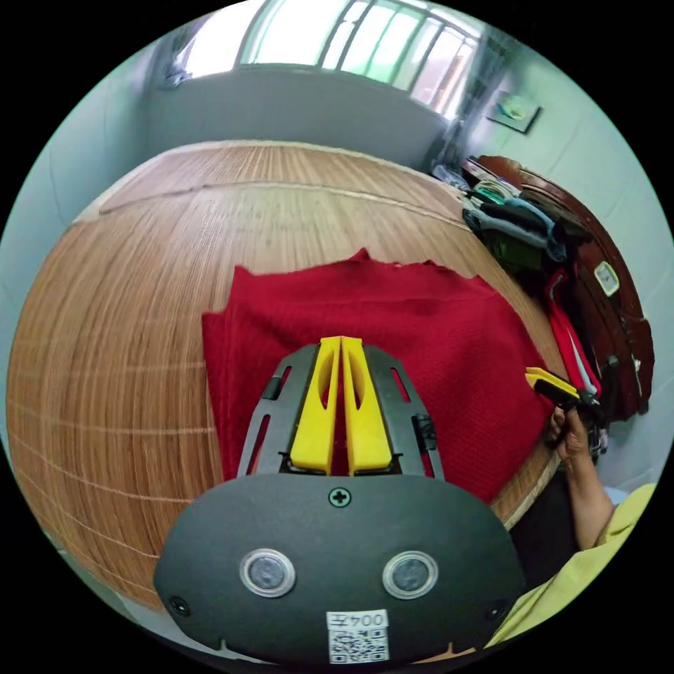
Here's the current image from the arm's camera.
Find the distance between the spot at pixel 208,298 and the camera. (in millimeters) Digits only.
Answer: 244
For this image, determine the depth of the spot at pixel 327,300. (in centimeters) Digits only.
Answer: 26.1
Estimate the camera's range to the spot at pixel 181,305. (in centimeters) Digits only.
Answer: 22.7
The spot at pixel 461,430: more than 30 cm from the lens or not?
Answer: no
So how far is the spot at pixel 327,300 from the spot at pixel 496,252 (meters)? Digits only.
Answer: 0.839
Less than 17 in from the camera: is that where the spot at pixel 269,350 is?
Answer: yes
